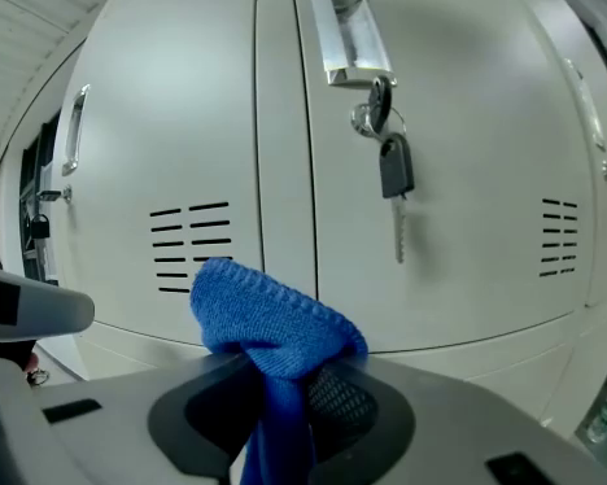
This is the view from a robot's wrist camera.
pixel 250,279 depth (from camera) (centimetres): 8
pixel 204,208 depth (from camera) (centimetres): 11
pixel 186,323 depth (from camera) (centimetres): 12
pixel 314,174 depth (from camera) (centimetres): 11
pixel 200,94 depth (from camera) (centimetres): 11
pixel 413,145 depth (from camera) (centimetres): 10
